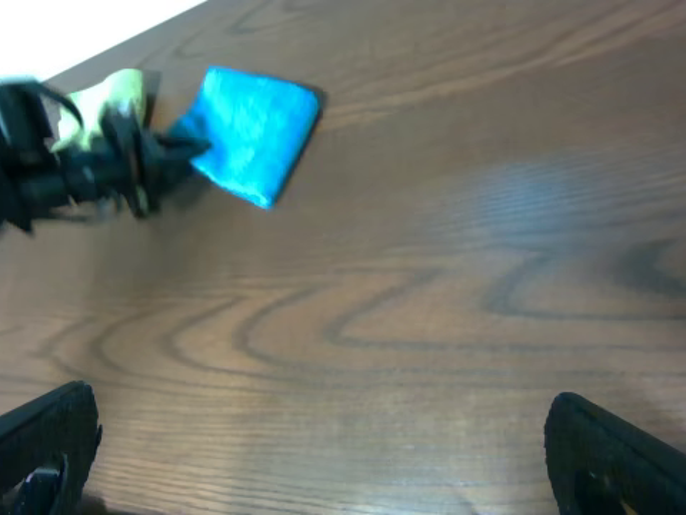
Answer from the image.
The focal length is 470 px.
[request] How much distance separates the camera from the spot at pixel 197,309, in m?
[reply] around 0.483 metres
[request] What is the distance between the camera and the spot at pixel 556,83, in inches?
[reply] around 16.2 inches
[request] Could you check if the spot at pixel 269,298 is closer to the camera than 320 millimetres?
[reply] no
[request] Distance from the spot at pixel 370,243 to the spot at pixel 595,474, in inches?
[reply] around 13.7 inches
